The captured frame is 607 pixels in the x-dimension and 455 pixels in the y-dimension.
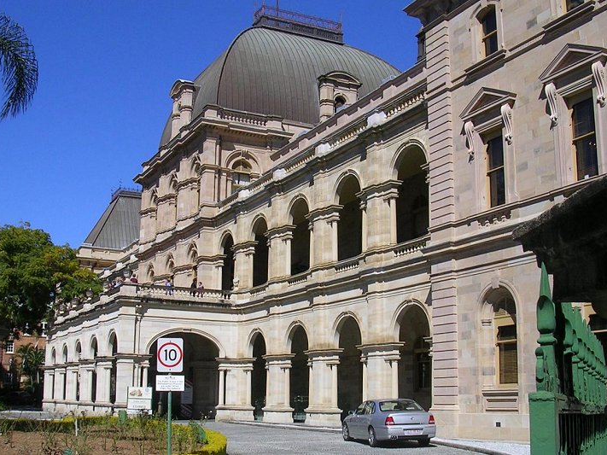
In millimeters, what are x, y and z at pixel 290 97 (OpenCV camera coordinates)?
(-820, -8301, 50150)

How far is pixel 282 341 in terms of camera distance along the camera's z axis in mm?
37272

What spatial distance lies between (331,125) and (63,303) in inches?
1053

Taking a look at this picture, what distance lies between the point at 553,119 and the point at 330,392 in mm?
16258

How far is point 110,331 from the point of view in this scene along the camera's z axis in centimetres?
4030

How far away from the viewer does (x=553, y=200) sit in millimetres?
20419

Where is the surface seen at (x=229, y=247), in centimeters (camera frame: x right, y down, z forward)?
(-436, 115, 4595)

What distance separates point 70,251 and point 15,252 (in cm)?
348

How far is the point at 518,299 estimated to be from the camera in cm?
2147

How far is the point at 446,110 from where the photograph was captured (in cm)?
2505

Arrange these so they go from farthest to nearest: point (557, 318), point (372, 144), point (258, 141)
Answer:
point (258, 141)
point (372, 144)
point (557, 318)

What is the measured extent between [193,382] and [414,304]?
20894mm

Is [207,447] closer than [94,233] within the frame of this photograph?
Yes

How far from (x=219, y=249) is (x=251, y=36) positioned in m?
15.8

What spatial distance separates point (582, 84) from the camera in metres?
20.1

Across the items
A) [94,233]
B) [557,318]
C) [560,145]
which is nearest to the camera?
[557,318]

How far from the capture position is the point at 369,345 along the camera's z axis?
1163 inches

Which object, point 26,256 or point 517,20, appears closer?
point 517,20

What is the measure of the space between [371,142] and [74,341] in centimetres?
2676

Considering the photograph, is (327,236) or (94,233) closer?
(327,236)

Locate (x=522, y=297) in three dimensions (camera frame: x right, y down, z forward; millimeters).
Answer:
(5967, 1904, 21398)

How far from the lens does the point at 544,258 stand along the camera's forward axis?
4.18 meters

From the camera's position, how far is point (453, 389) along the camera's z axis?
23334 millimetres
